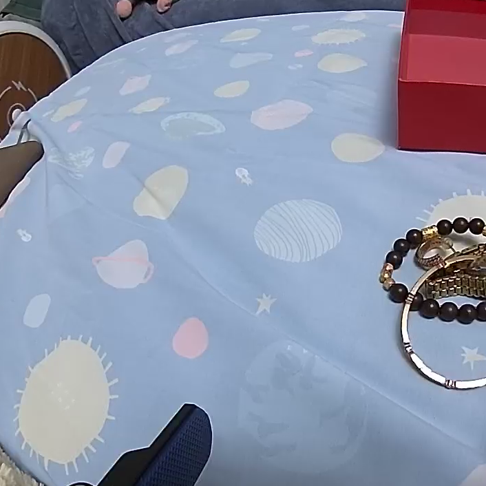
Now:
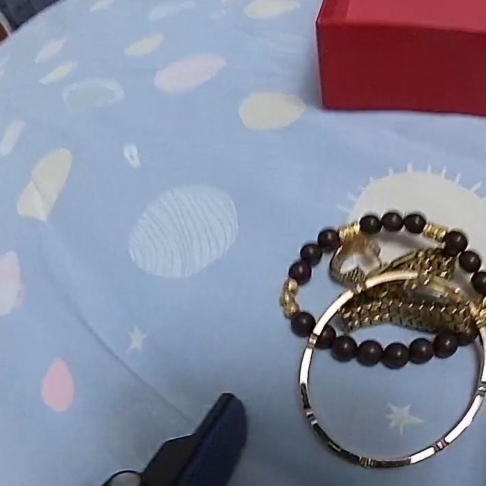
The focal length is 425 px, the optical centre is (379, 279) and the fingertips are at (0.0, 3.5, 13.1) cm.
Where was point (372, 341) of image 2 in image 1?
[450, 303]
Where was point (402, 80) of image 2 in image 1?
[460, 127]
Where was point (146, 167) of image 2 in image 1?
[258, 185]
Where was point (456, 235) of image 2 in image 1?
out of view
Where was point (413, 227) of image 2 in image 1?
[475, 229]
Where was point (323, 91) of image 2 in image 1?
[399, 135]
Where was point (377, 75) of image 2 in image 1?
[441, 123]
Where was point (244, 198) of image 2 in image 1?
[344, 210]
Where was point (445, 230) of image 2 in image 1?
out of view
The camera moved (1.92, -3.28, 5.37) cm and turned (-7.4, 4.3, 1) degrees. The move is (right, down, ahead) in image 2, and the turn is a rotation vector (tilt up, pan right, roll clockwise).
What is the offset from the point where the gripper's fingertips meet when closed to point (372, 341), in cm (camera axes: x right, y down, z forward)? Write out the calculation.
Same point in image 1: (450, 303)
Lens distortion: small
With the camera's turn undone = (450, 303) rotated by (7.4, -4.3, -1) degrees = (418, 247)
Shift in y = 247 - 341 = -94 px
Pixels from centre = 247 - 279 = -32 px
Depth = (focal length * move down - pixels from centre * move ahead) / shift = (425 * (-3.28) - (-32) * 5.37) / (-94) = (-1394 - (-171.84)) / (-94) = -1222.16 / (-94) = 13.0 cm
Right of the camera = (x - centre x) * depth / focal length = (372 - 379) * 13.0 / 425 = -0.2 cm
Down from the camera = (y - centre y) * depth / focal length = (341 - 279) * 13.0 / 425 = 1.9 cm
Offset = (right, down, depth) - fingertips = (-0.2, 1.9, 13.0) - (0.0, 3.5, 13.1) = (-0.2, -1.6, -0.1) cm
Between the fingers? maybe
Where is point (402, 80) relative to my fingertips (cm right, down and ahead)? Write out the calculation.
Same point in image 1: (460, 127)
Lens distortion: too large to triangulate
Depth ~ 18.0 cm
Right of the camera ~ 1.0 cm
Down from the camera ~ -9.2 cm
Offset = (right, down, depth) - fingertips = (1.0, -9.2, 18.0) - (0.0, 3.5, 13.1) = (1.0, -12.7, 4.9) cm
Between the fingers? no
